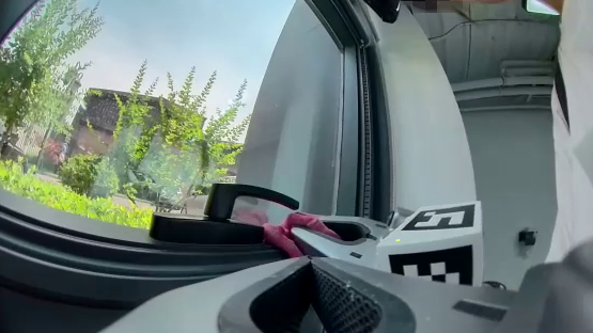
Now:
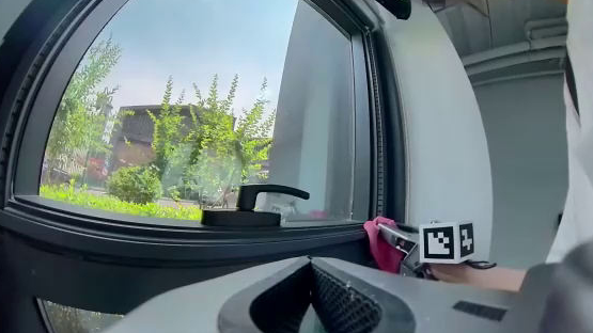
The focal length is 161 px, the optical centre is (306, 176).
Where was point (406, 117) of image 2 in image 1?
[393, 132]
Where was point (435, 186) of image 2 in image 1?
[421, 202]
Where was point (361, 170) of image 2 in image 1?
[347, 181]
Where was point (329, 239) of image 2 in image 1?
hidden
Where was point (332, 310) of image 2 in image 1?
on the gripper
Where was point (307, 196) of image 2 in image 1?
[296, 206]
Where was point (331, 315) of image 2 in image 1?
on the gripper
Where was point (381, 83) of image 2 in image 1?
[372, 96]
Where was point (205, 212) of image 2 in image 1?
[158, 220]
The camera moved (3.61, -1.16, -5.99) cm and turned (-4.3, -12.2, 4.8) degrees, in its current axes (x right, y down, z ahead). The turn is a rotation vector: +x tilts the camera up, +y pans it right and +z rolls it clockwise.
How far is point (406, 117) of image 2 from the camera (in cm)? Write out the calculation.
In image 1: (393, 132)
Lens distortion: too large to triangulate
Depth ~ 44.0 cm
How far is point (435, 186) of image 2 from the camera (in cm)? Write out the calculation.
In image 1: (421, 202)
Lens distortion: too large to triangulate
Depth ~ 35.8 cm
